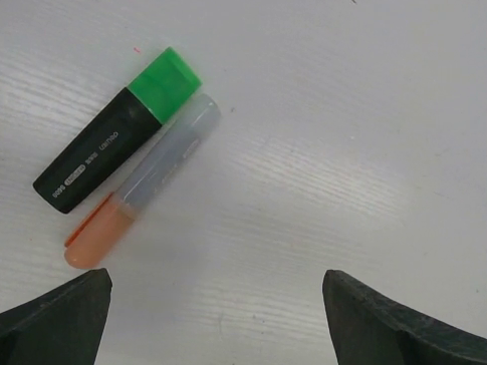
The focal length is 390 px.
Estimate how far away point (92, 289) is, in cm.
13.4
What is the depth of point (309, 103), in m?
0.239
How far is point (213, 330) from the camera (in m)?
0.255
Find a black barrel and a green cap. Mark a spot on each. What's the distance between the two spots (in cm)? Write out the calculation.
Black barrel: pixel (88, 162), depth ≈ 20.6 cm
Green cap: pixel (166, 79), depth ≈ 20.5 cm
Gap in the image plane ≈ 6.0 cm
Depth gap = 20.6 − 20.5 = 0.1 cm
Total distance = √(gap in the image plane² + depth gap²) = √(6.0² + 0.1²) = 6.0 cm
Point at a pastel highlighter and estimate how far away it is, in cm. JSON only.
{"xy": [145, 183], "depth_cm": 21.1}
